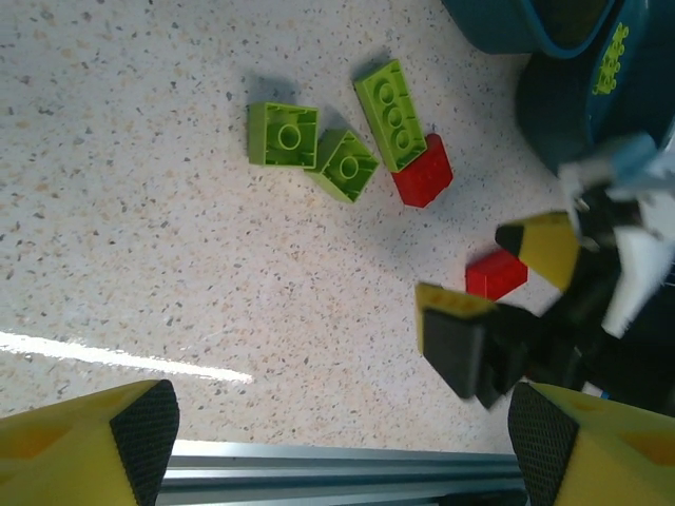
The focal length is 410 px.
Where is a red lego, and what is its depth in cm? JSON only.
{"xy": [425, 178], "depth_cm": 28.4}
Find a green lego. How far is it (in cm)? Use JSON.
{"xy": [383, 92], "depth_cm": 25.8}
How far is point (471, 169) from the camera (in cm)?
33.8
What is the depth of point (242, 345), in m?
0.252
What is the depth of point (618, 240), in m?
0.170
